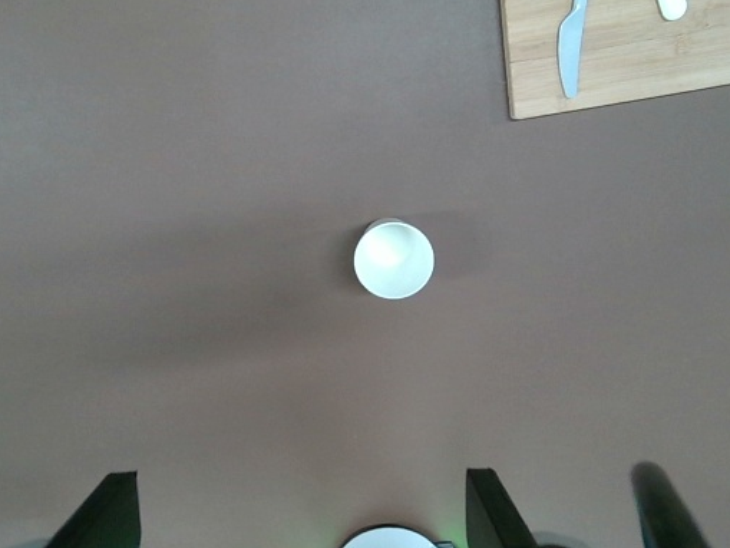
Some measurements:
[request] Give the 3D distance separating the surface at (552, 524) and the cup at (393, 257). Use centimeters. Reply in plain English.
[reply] The 3D distance between the surface at (552, 524) and the cup at (393, 257) comes to 44cm.
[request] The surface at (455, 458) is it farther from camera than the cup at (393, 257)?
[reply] Yep
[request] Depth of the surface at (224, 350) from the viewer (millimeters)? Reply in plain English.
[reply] The distance between the lens and the surface at (224, 350) is 645mm.
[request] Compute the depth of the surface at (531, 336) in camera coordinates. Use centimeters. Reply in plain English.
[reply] The surface at (531, 336) has a depth from the camera of 65cm.
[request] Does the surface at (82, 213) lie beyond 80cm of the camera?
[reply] Nope
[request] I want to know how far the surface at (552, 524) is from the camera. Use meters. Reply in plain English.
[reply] The surface at (552, 524) is at a depth of 0.73m.
